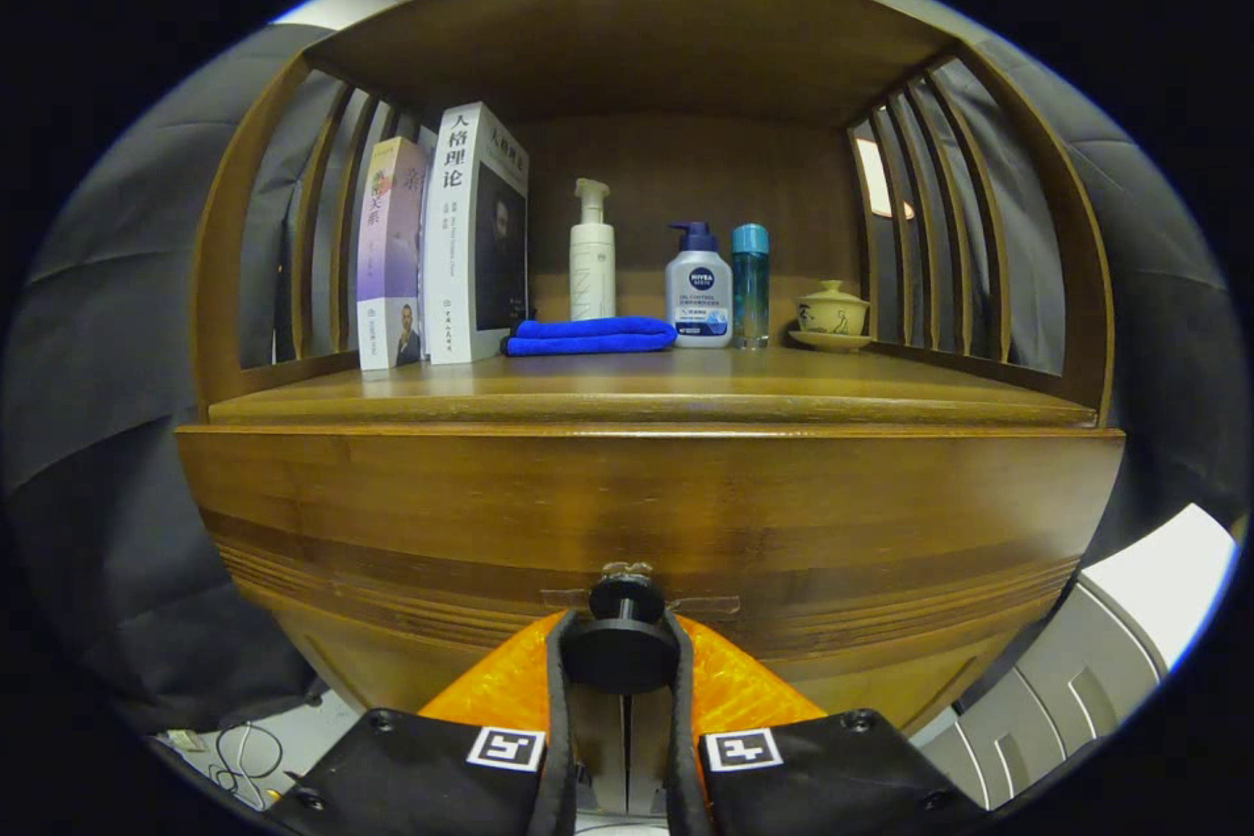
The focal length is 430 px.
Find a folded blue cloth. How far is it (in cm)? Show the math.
Position in the image: (590, 337)
Opposite edges: (509, 339), (675, 333)
Apparent size = sqrt((675 - 509)^2 + (339 - 333)^2) = 166 px
True size ≈ 13.2 cm
Depth = focal length * true size / apparent size = 430 * 13.2 / 166 = 34.2 cm
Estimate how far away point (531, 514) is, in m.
0.159
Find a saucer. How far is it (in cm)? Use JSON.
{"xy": [830, 341], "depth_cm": 37.9}
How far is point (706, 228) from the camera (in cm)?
34.3
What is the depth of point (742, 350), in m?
0.384
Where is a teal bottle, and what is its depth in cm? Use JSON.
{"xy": [751, 284], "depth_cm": 37.0}
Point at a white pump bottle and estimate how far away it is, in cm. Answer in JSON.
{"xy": [592, 254], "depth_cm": 35.3}
